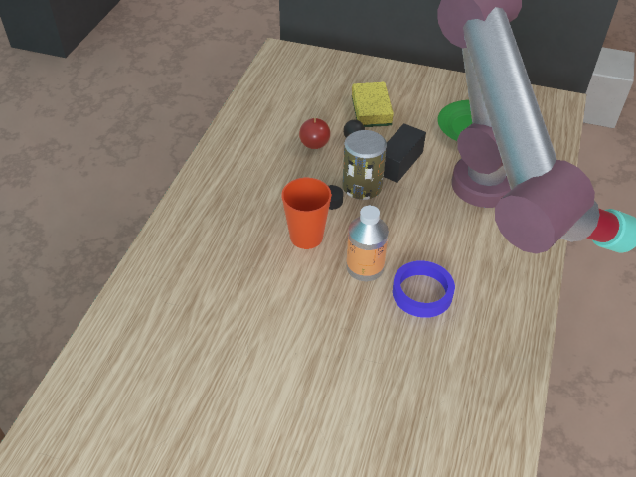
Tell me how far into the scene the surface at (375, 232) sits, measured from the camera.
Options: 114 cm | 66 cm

114 cm

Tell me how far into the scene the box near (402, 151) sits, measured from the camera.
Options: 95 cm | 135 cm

135 cm

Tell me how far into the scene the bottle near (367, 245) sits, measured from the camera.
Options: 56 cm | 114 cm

114 cm

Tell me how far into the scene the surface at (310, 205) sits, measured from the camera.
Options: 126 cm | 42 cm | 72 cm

126 cm

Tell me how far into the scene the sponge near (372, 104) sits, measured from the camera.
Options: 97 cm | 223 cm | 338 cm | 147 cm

147 cm

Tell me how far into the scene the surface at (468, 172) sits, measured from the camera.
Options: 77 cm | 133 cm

133 cm

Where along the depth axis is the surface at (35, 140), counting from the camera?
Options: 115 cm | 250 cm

250 cm

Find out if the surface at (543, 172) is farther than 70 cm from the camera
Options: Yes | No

Yes

